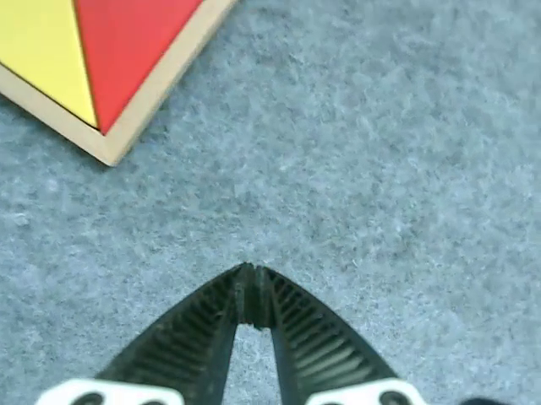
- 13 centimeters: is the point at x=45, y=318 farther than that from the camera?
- Yep.
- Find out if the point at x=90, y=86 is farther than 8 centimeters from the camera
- Yep.
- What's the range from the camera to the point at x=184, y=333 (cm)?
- It's 9.2 centimeters away.
